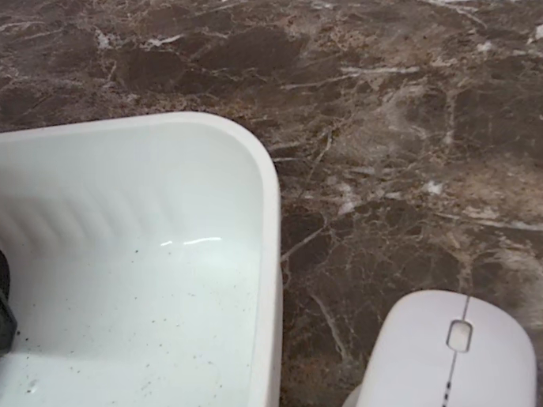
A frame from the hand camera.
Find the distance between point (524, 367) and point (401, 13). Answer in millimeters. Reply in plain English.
Point (524, 367) and point (401, 13) sit about 245 mm from each other.
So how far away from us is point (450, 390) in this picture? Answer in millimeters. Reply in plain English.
The camera is separated from point (450, 390) by 168 mm.
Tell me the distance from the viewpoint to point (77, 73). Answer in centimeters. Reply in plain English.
The estimated depth of point (77, 73) from the camera is 39.4 cm.
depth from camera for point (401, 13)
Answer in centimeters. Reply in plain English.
The range from the camera to point (401, 13) is 35.4 cm.
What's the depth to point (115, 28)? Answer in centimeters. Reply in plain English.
Point (115, 28) is at a depth of 41.9 cm.
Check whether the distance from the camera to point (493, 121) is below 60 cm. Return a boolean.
true
